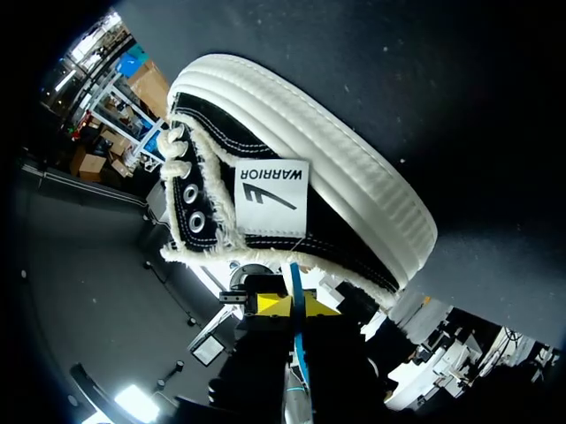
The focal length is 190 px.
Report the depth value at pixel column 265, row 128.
0.078 meters
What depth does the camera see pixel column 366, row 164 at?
0.076 meters
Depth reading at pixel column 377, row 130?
0.066 meters
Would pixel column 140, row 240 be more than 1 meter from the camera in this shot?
yes
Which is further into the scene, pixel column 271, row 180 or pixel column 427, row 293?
pixel column 427, row 293
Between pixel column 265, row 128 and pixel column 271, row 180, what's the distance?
0.026 meters
